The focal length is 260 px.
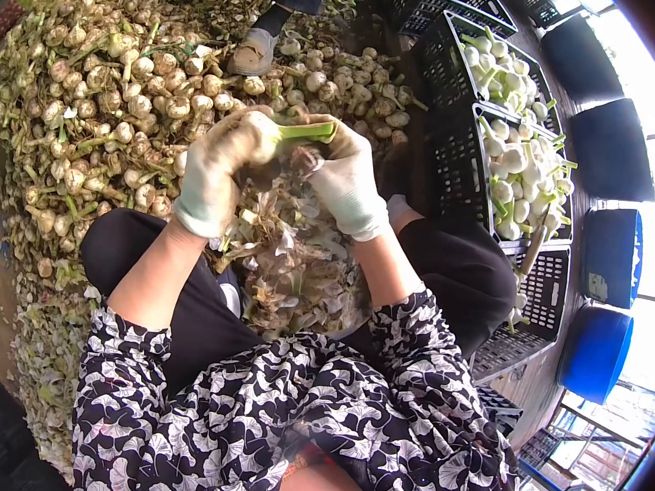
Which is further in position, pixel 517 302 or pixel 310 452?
pixel 517 302

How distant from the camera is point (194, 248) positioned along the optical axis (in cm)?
22.9

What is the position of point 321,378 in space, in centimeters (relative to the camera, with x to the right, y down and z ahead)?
(-0.4, 14.1, 25.4)

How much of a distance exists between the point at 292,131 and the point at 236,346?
0.966 feet

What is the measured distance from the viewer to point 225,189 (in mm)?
205

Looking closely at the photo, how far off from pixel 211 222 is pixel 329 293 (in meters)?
0.42

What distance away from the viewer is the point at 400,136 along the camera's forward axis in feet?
2.01

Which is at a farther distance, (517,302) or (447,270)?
(517,302)

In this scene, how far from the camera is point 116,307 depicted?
0.20m

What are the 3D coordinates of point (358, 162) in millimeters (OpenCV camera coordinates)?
(29, -76, 231)

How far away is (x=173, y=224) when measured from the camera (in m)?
0.21

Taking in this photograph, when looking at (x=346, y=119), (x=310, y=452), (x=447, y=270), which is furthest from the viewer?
(x=346, y=119)

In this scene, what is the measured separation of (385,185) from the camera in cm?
63.3

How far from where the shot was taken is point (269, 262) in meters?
0.57

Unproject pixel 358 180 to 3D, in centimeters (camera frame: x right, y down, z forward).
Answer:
(2.8, -5.9, 23.4)

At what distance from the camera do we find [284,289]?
58.2cm

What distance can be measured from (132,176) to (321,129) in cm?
51.4

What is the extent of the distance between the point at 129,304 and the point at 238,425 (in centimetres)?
16.0

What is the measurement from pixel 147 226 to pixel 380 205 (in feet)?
0.87

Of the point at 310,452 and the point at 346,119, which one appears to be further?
the point at 346,119

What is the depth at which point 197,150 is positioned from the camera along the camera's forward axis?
0.20m

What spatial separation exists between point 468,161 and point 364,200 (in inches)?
14.98

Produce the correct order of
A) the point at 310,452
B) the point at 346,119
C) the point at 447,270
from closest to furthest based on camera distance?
the point at 310,452 < the point at 447,270 < the point at 346,119
